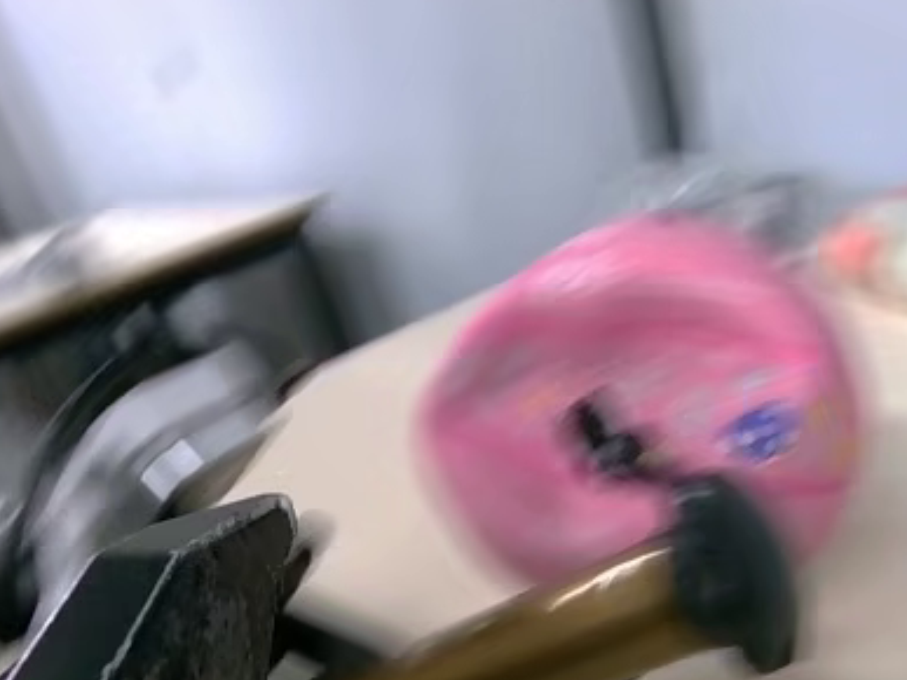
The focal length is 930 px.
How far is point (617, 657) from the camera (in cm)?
21.4
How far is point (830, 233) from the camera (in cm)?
69.3
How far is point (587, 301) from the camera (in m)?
0.344
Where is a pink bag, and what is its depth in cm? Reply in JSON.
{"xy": [662, 313], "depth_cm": 33.7}
